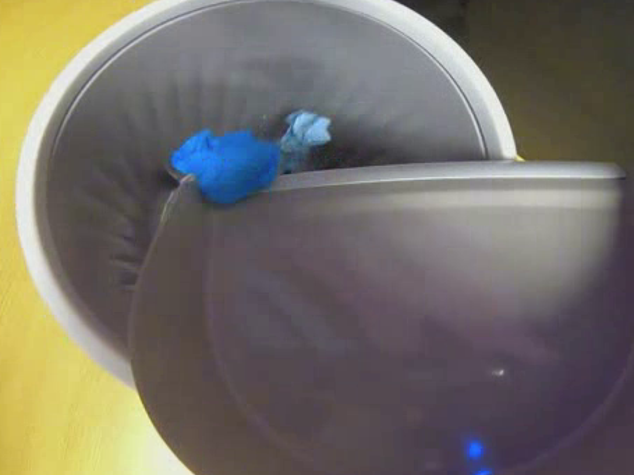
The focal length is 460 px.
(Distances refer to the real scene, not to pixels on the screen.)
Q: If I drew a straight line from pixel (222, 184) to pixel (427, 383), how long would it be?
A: 4.6 inches
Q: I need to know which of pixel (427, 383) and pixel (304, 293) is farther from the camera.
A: pixel (304, 293)
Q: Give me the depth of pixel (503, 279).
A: 5.9 inches
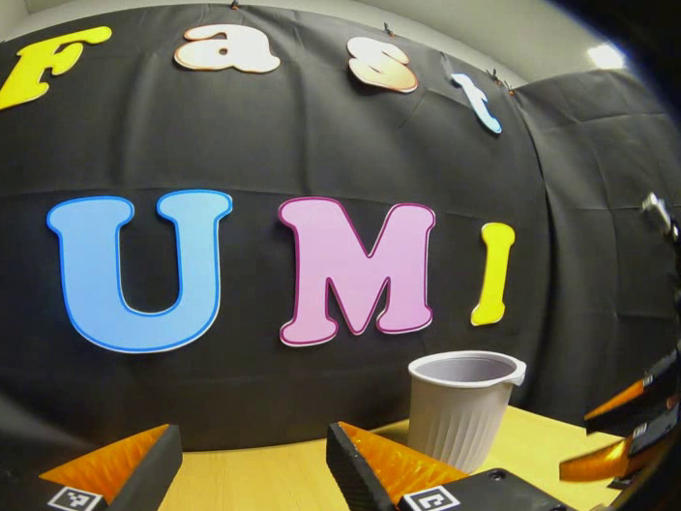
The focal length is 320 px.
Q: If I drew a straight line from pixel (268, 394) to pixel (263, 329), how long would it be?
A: 6.0 inches
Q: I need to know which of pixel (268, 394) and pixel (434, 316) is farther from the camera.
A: pixel (434, 316)
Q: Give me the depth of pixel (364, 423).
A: 24.1 inches
